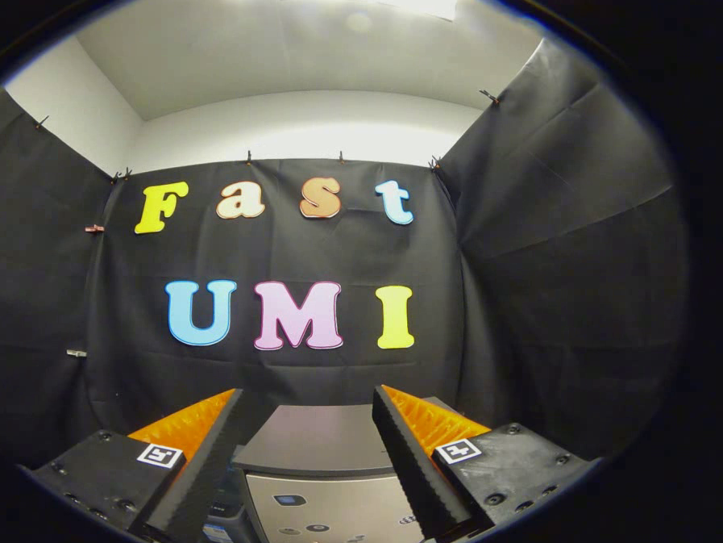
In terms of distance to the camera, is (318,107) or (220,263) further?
(318,107)

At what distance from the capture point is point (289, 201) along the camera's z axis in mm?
1168

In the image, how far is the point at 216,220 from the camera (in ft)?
3.449

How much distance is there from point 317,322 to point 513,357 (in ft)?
2.612

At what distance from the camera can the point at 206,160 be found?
1.223m

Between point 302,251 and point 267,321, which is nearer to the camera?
point 267,321

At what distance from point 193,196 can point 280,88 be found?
1.686 m

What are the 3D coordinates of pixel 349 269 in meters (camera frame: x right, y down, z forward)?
(-0.050, -0.012, 1.112)

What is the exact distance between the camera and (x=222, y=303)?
93.3 cm

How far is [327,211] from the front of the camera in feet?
3.895

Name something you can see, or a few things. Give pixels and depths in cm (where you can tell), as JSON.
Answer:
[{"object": "white wall", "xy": [303, 136], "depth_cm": 152.8}, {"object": "pale control panel", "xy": [329, 511]}, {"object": "small washing machine", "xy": [311, 463], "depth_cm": 25.9}]

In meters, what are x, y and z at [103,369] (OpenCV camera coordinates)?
(-1.107, 0.501, 0.658)

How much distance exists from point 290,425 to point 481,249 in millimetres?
1060

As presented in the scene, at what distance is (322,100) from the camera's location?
177.6 cm

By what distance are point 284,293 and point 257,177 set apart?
2.288 feet

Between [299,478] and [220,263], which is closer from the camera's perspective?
[299,478]

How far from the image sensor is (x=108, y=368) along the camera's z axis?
672mm

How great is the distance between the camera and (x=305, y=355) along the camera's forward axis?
941 millimetres
